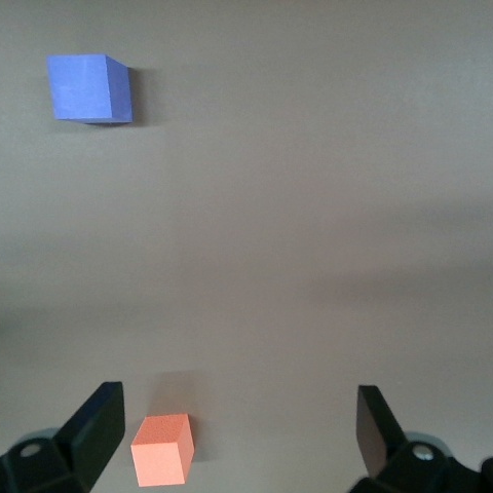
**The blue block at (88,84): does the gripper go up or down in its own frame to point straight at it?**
In the end effector's frame, pointing straight at the blue block at (88,84) requires the gripper to move up.

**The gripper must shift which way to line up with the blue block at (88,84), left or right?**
Left, that's it.

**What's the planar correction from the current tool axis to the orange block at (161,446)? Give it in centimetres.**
The gripper should go 12.3 cm to the left and 22.7 cm down.

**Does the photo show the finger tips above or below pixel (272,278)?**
In the photo, the finger tips are below pixel (272,278).

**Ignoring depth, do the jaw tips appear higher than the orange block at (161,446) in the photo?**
Yes.

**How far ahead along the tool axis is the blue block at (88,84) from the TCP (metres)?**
0.256 m along the approach axis.

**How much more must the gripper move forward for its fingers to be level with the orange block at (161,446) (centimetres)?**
I'd say 31.0 cm.

